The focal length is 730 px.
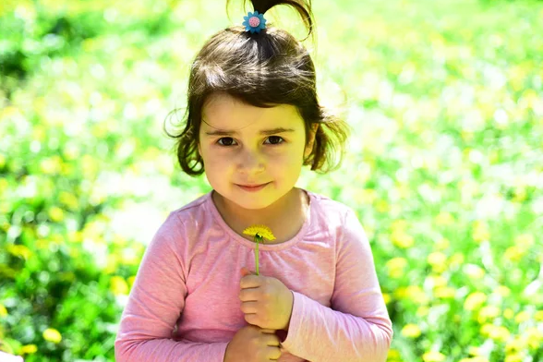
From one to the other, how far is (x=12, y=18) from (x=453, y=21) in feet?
11.3

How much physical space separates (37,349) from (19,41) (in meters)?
3.26

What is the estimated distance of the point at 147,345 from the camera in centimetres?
173

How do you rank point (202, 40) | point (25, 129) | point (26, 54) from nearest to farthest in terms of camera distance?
point (202, 40) → point (25, 129) → point (26, 54)

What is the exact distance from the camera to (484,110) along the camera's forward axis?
13.7 feet

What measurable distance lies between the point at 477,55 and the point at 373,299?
3627mm

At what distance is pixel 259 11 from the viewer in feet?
6.12

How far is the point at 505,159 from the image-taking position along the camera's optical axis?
3.66 meters

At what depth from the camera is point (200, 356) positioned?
1.71 metres

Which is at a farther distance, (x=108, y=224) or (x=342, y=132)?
(x=108, y=224)

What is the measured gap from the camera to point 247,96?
1.66m

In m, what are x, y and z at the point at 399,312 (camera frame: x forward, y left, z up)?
(2.62, -0.46, -0.47)

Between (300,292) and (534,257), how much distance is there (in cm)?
141

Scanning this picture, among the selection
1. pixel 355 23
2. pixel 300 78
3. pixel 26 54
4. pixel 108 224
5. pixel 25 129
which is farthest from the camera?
pixel 355 23

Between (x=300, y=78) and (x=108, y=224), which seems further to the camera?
(x=108, y=224)

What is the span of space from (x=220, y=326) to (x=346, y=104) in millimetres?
712

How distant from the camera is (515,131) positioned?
3884mm

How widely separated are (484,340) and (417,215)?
89 cm

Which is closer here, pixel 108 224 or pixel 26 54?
pixel 108 224

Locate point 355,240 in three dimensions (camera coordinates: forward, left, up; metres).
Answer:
(1.87, -0.21, -0.15)

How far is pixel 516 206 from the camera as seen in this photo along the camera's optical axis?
3.24 metres

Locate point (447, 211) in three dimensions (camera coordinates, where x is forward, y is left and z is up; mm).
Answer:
(3221, -774, -136)

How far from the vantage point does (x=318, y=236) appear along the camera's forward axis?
72.5 inches
